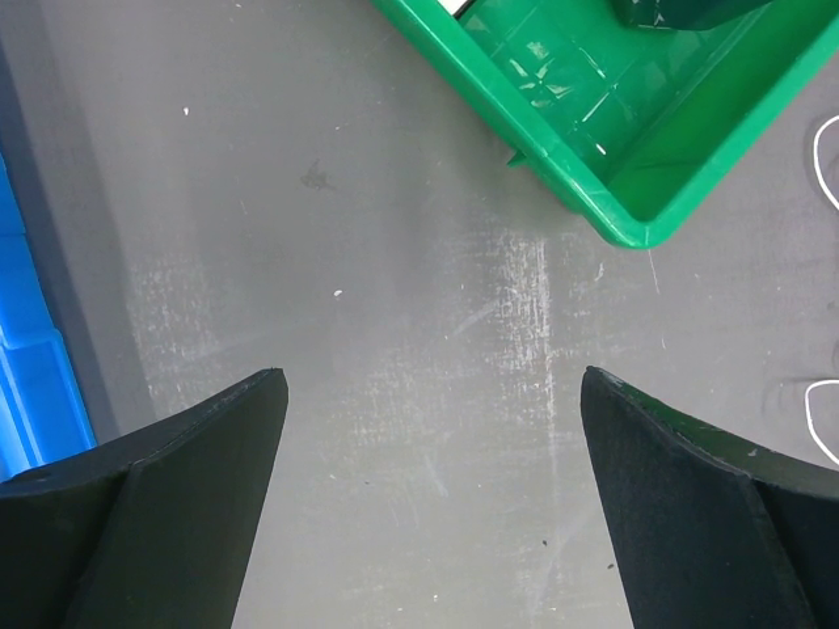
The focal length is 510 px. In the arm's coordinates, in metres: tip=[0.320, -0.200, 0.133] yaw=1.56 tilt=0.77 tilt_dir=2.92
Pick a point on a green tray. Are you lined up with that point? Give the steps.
Green tray: at (631, 118)
Spot straight below the gripper: (388, 326)
Gap right in the picture ≈ 0.126 m
Gap up in the picture ≈ 0.104 m
Picture right, in the arm's axes = (cos(yaw), sin(yaw)) = (cos(1.56), sin(1.56)) = (0.011, 1.000)
Picture up, in the arm's axes = (-sin(yaw), cos(yaw)) = (-1.000, 0.011)
Move = gap right × picture right + gap up × picture up = 0.126 × (0.011, 1.000) + 0.104 × (-1.000, 0.011) = (-0.103, 0.127) m
Target = tip + move = (0.320, -0.200) + (-0.103, 0.127) = (0.217, -0.073) m
Length of the move = √((-0.103)² + 0.127²) = 0.164 m
Lined up (within 0.02 m)? 0.164 ≥ 0.02, so no
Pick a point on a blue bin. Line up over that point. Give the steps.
Blue bin: at (45, 426)
Spot straight below the gripper: (388, 326)
Gap right in the picture ≈ -0.140 m
Gap up in the picture ≈ -0.030 m
Picture right, in the arm's axes = (cos(yaw), sin(yaw)) = (cos(1.56), sin(1.56)) = (0.011, 1.000)
Picture up, in the arm's axes = (-sin(yaw), cos(yaw)) = (-1.000, 0.011)
Move = gap right × picture right + gap up × picture up = -0.140 × (0.011, 1.000) + (-0.030) × (-1.000, 0.011) = (0.028, -0.140) m
Target = tip + move = (0.320, -0.200) + (0.028, -0.140) = (0.348, -0.340) m
Length of the move = √(0.028² + (-0.140)²) = 0.143 m
Lined up to begin with (within 0.02 m)? 0.143 ≥ 0.02, so no
